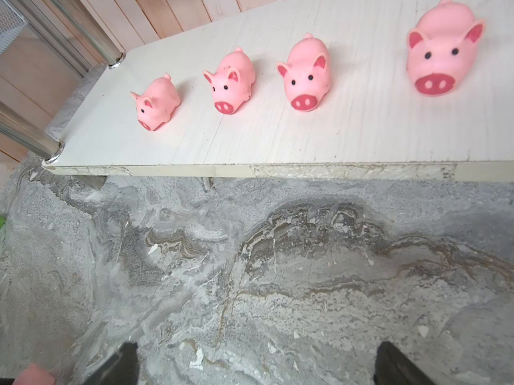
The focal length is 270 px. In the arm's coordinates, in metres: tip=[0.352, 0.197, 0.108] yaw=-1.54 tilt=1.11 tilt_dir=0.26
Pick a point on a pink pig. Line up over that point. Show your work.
Pink pig: at (443, 38)
Going straight down, the gripper lands at: (324, 376)
Error right in the image ≈ 0.101 m
Error up in the image ≈ 0.133 m
Image right, in the arm's axes = (cos(yaw), sin(yaw)) = (cos(-1.54), sin(-1.54)) = (0.031, -1.000)
Image up, in the arm's axes = (-sin(yaw), cos(yaw)) = (1.000, 0.031)
Move = error right · image right + error up · image up = 0.101 · (0.031, -1.000) + 0.133 · (1.000, 0.031) = (0.136, -0.097) m
Goal = tip + move = (0.352, 0.197) + (0.136, -0.097) = (0.488, 0.100) m
Length of the move = √(0.136² + (-0.097)²) = 0.167 m
Lined up before the move (within 0.02 m)? 0.167 ≥ 0.02, so no
